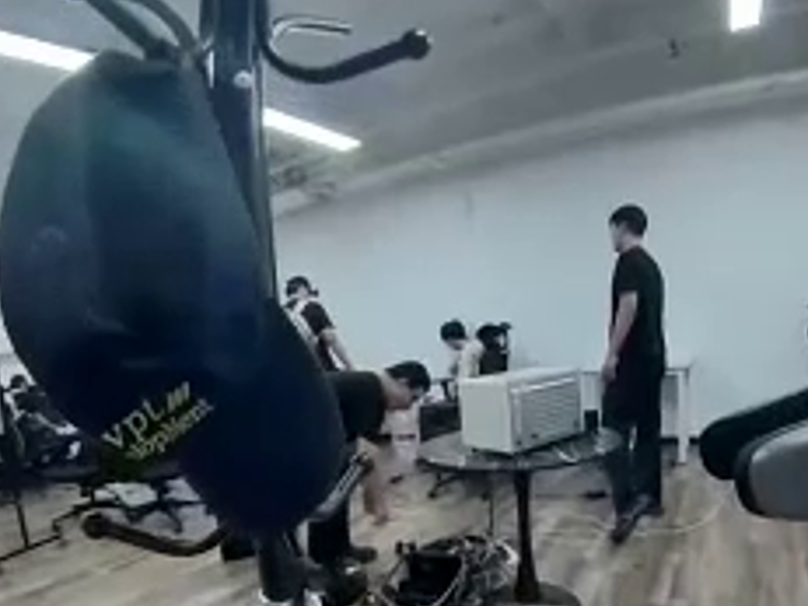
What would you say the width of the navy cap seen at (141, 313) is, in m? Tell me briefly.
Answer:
The breadth of the navy cap seen at (141, 313) is about 0.124 metres.
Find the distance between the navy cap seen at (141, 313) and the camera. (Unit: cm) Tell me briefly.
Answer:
The navy cap seen at (141, 313) sits 23.3 centimetres from the camera.
